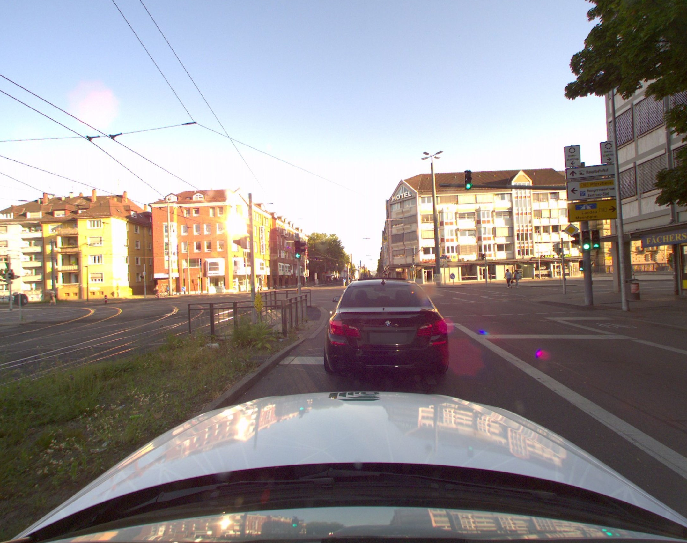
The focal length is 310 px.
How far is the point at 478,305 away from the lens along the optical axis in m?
14.8

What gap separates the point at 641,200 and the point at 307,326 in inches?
729

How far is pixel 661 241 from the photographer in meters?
13.0

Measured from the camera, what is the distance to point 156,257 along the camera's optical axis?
57491 mm

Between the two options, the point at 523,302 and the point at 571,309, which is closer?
the point at 571,309

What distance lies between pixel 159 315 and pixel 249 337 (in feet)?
38.6

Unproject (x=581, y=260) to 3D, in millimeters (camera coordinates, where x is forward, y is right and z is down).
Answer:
(55088, 43166, -1885)

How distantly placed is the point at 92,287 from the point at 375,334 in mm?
70327

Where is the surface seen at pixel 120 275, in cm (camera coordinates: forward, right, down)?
(5938, -4212, 72)

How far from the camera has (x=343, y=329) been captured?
4.14m

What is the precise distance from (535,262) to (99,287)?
7917 cm

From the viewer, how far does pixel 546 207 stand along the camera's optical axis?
181 ft

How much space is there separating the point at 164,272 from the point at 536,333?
205ft

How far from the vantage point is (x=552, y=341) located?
260 inches

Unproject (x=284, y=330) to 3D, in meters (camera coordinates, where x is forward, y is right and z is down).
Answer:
(7.87, -1.51, 1.48)

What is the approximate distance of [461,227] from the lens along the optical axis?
55.8 metres

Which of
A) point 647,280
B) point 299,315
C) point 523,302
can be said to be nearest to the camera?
point 299,315

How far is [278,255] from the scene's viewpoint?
7809cm

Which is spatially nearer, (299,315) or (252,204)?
(299,315)

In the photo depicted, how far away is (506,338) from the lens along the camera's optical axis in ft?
23.2

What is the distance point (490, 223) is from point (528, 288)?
1331 inches

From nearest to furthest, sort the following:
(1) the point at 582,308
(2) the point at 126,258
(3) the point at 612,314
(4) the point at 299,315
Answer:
(4) the point at 299,315 < (3) the point at 612,314 < (1) the point at 582,308 < (2) the point at 126,258
